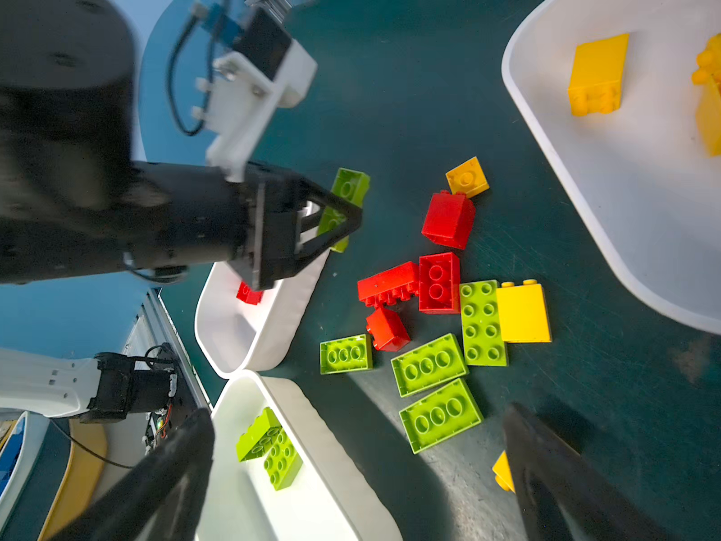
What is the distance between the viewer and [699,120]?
0.663 ft

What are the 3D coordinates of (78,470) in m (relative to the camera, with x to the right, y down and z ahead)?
(-0.561, 0.371, 0.612)

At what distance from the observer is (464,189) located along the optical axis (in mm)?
289

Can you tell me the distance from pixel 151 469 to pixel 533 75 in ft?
1.063

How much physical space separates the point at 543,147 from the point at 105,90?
23.4cm

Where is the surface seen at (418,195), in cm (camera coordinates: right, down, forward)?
(6.3, -7.8, 33.1)

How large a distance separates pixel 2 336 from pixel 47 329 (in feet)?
0.208

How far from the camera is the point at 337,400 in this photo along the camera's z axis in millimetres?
333

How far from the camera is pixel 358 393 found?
12.64 inches

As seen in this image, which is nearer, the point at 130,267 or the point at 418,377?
the point at 130,267

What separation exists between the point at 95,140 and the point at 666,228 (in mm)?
314

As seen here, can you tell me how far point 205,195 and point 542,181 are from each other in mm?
262

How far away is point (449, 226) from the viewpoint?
271 mm

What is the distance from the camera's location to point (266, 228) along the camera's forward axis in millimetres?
170

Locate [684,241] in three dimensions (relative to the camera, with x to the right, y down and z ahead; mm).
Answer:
(208, -18, 201)

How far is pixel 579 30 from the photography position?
24.0 centimetres

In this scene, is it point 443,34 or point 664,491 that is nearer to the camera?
point 664,491

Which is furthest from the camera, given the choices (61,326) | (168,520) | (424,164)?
(61,326)

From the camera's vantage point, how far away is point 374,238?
1.162ft

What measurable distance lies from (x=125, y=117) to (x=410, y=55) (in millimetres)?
393

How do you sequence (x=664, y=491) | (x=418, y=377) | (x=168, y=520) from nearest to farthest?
(x=168, y=520), (x=664, y=491), (x=418, y=377)

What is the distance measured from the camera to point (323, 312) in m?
0.377

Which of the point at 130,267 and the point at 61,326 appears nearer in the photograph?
the point at 130,267
